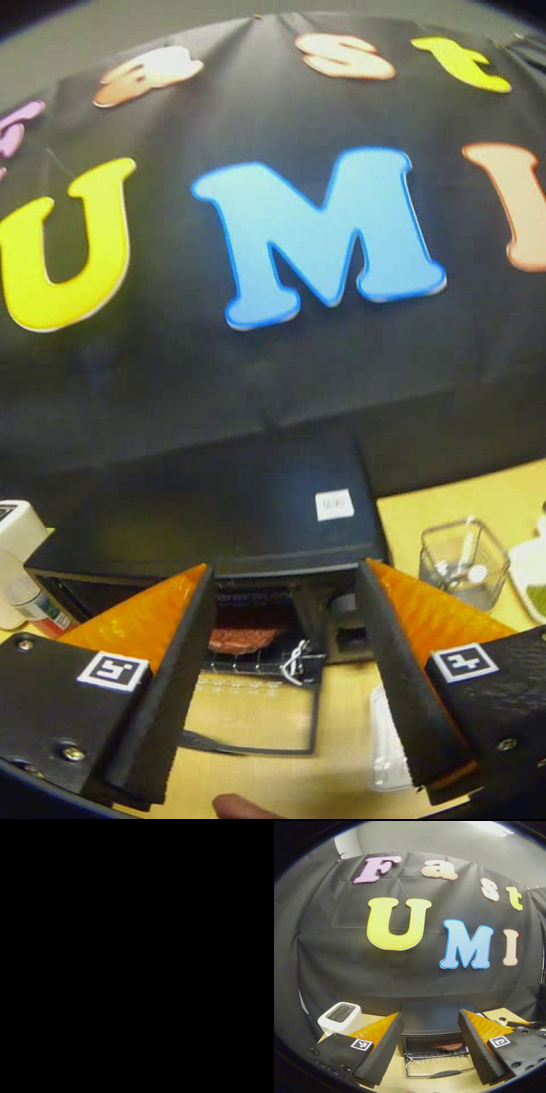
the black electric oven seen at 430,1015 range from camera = 406 mm
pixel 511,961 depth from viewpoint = 670 mm
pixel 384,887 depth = 610 mm
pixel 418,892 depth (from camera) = 620 mm
